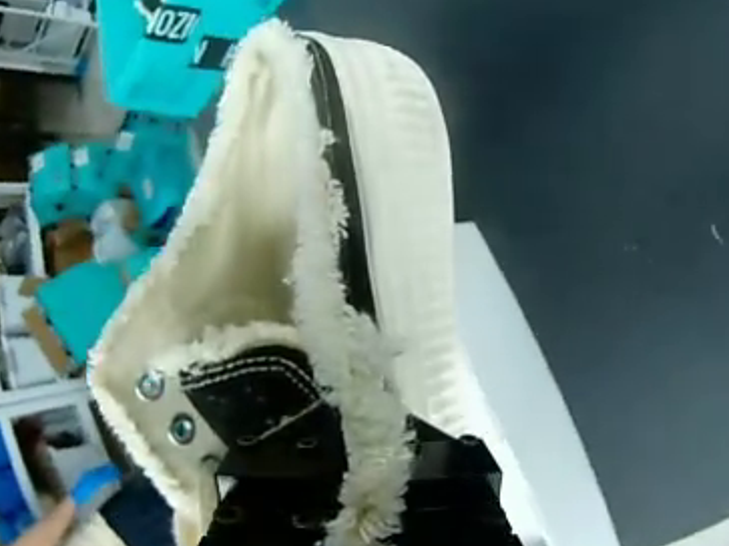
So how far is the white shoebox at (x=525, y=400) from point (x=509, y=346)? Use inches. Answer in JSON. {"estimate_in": 1.7}
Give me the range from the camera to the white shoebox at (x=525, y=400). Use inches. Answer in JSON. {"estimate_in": 11.0}
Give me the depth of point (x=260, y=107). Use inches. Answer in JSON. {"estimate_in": 4.7}
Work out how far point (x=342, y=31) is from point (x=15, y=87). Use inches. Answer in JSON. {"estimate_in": 153.3}
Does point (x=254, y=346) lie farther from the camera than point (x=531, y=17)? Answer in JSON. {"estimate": false}
